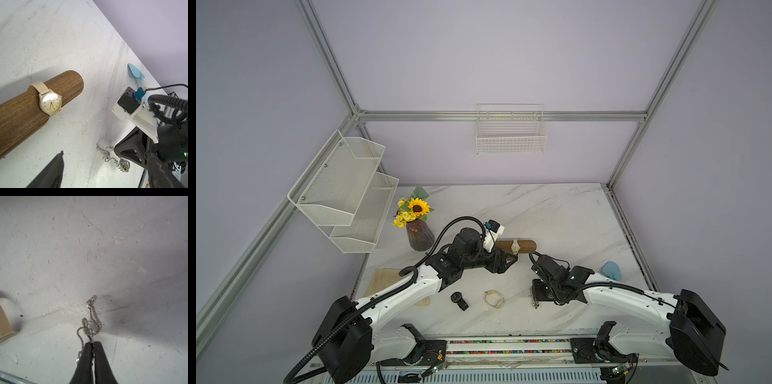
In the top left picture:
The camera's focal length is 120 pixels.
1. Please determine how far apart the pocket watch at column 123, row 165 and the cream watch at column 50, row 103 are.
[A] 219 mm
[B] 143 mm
[A] 219 mm
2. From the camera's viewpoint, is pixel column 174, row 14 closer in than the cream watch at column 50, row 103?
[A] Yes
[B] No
[B] No
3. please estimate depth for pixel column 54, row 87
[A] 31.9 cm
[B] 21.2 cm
[B] 21.2 cm
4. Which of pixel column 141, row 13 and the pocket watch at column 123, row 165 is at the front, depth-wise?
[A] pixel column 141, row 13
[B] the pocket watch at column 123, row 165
[B] the pocket watch at column 123, row 165
